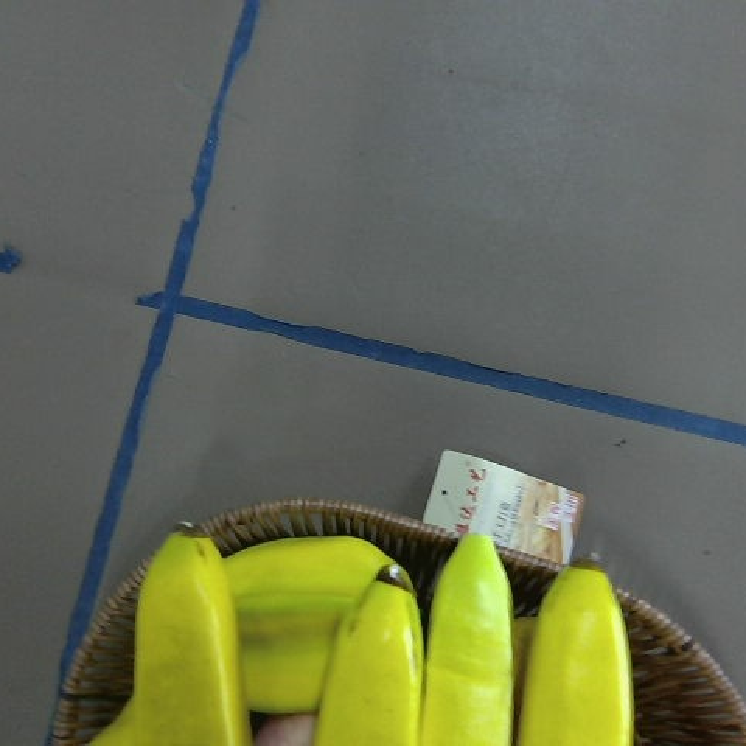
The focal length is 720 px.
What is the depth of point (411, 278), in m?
0.376
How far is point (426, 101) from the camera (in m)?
0.386
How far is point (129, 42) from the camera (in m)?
0.403
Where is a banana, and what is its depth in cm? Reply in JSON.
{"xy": [578, 679], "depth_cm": 26.1}
